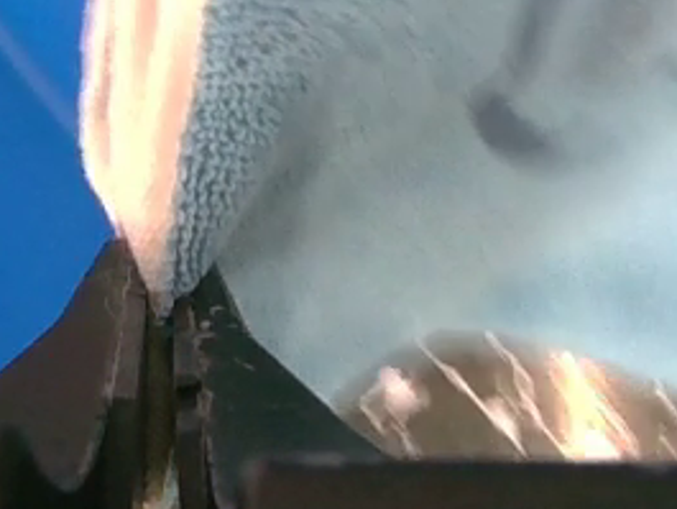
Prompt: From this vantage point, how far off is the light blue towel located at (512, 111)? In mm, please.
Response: Approx. 181 millimetres.

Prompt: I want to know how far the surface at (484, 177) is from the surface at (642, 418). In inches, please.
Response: Approx. 6.3 inches.

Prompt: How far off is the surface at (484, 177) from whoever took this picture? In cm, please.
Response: Approx. 18.2 centimetres.

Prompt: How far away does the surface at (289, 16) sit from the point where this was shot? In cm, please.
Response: Approx. 13.1 centimetres.

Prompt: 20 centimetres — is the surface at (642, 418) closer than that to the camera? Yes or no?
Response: No.

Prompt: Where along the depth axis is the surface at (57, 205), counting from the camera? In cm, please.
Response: Approx. 33.5 centimetres.

